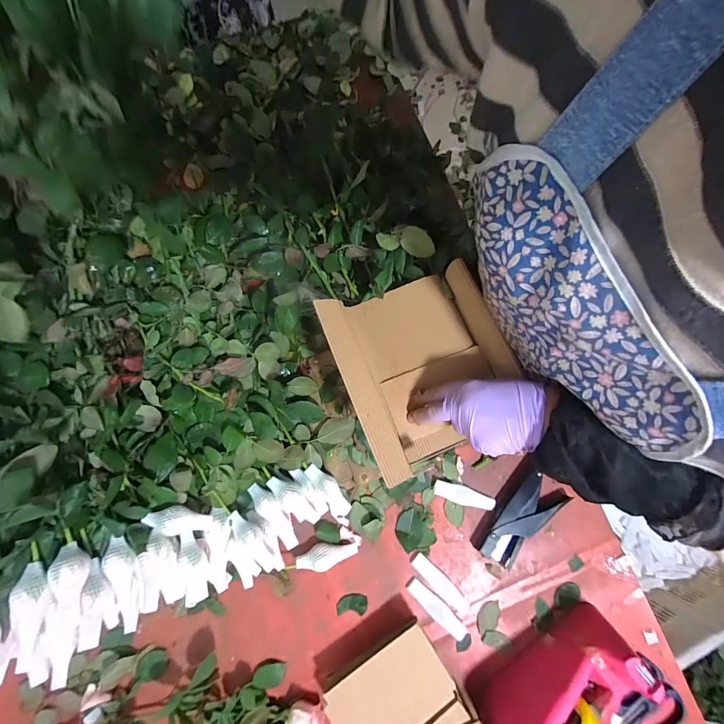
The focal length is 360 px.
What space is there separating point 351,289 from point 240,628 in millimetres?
487

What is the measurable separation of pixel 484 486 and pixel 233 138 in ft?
2.298

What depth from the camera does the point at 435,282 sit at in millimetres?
470

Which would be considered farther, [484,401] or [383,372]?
[383,372]

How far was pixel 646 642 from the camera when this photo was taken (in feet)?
1.547

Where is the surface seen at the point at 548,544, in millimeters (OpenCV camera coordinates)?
(270, 263, 516)

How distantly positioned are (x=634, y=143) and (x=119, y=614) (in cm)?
68.1

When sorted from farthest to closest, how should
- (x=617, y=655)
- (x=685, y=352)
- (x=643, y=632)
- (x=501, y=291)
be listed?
(x=643, y=632) → (x=617, y=655) → (x=501, y=291) → (x=685, y=352)

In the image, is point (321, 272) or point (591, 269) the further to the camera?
point (321, 272)

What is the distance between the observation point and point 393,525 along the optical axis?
0.534 metres

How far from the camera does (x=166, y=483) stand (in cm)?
44.8

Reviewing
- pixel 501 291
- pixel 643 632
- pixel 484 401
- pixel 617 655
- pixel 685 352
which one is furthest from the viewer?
pixel 643 632

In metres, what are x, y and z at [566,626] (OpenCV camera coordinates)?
(0.270, 0.348, 0.472)

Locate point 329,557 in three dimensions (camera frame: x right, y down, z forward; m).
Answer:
(-0.044, 0.264, 0.490)

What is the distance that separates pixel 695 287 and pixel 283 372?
0.485 m

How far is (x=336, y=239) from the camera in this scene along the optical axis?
523 mm

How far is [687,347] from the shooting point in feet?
0.673

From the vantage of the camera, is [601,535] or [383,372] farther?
[601,535]

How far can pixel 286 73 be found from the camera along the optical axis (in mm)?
685

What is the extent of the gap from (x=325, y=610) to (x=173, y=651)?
0.692ft

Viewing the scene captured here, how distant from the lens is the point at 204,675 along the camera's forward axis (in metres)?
0.464

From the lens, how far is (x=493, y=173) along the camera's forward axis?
25.5 centimetres

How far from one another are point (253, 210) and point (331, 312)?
339mm
